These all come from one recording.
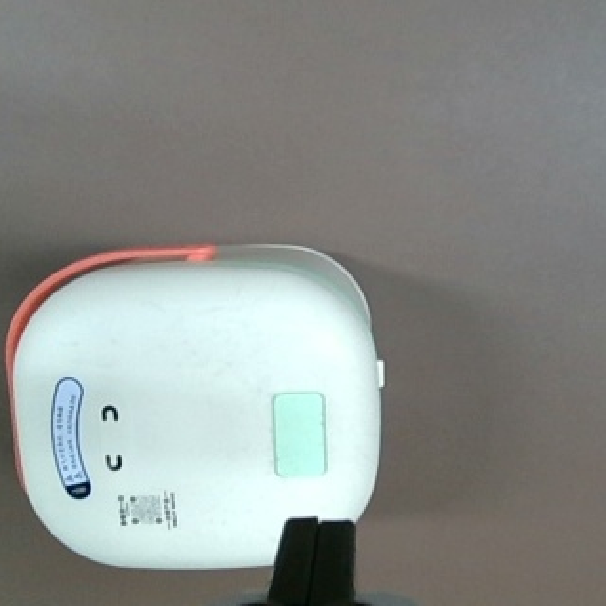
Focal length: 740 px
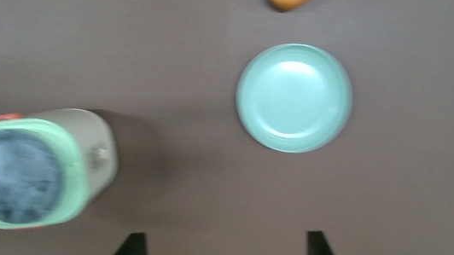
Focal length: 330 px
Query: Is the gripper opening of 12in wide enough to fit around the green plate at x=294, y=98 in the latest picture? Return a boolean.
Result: True
